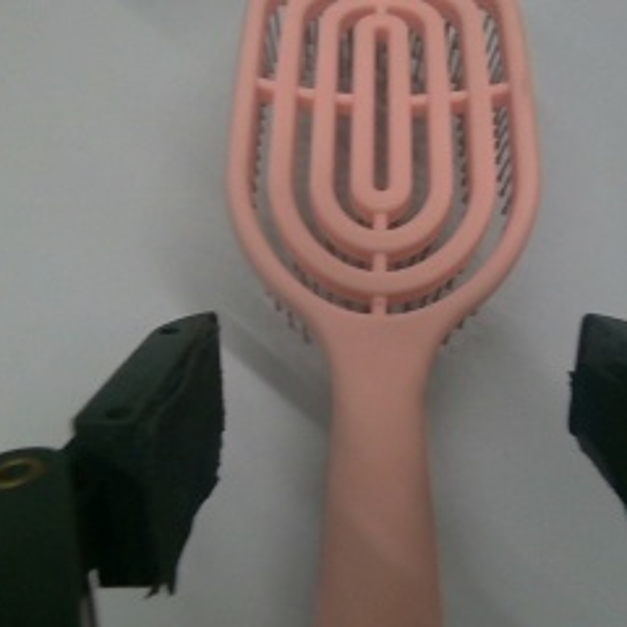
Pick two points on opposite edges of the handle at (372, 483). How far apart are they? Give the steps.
True size ≈ 1.9 cm
Edges: (327, 483), (427, 483)
Apparent size = 427 - 327 = 100 px
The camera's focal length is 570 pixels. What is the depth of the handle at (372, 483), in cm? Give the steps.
Depth = focal length × true size / apparent size = 570 × 1.9 / 100 = 10.8 cm
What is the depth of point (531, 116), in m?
0.135
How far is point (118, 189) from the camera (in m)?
0.163
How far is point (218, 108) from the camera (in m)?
0.177
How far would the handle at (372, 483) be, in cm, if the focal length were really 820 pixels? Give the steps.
Depth = focal length × true size / apparent size = 820 × 1.9 / 100 = 15.6 cm
